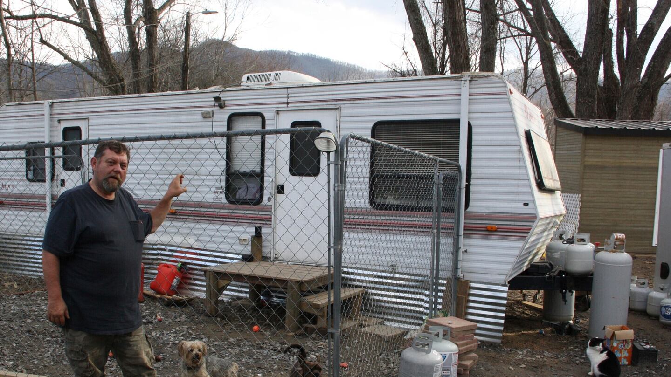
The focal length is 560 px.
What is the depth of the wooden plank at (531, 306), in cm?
809.4
